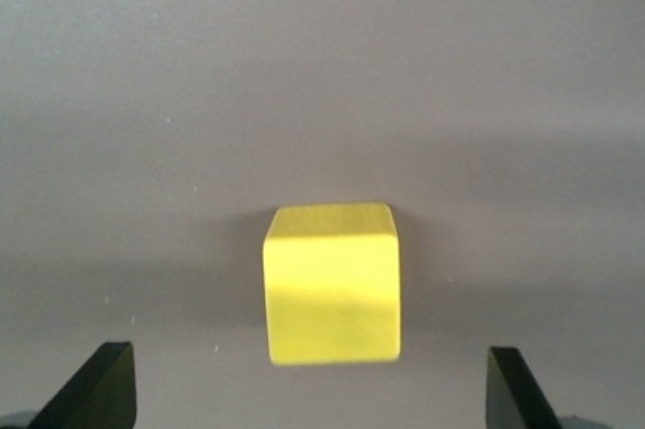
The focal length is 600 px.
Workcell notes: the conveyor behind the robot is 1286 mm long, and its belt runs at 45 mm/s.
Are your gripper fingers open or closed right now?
Open, with a wide gap
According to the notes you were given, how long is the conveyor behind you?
The conveyor is 1286 mm long.
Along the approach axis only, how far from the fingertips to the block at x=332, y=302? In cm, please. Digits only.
5.5
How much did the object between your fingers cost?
Can't tell from the photo
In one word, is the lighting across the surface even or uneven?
Uneven
